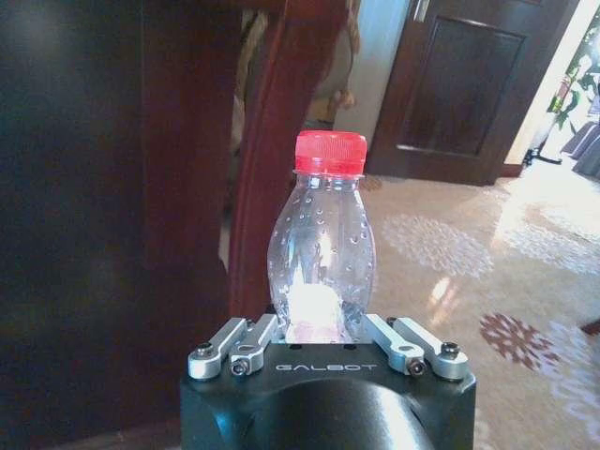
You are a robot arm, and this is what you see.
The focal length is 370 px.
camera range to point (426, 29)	162 cm
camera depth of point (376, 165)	195 cm
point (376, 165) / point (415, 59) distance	54 cm
